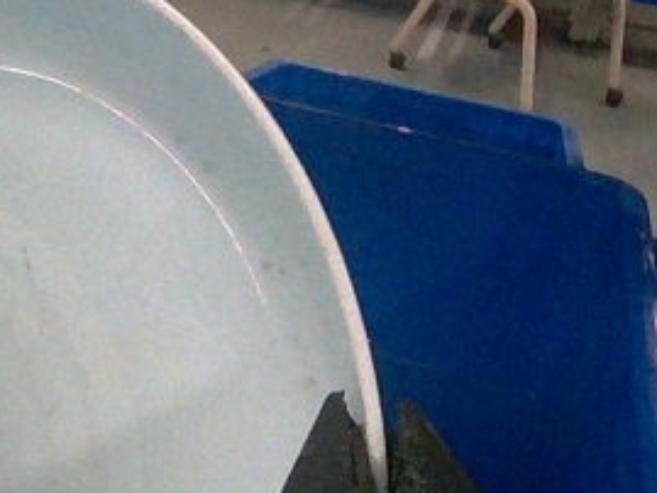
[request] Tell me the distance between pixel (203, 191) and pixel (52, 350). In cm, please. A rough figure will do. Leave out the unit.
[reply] 3
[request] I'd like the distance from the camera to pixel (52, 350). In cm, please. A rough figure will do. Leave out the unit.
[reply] 13
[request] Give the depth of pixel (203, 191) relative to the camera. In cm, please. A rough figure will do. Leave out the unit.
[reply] 13
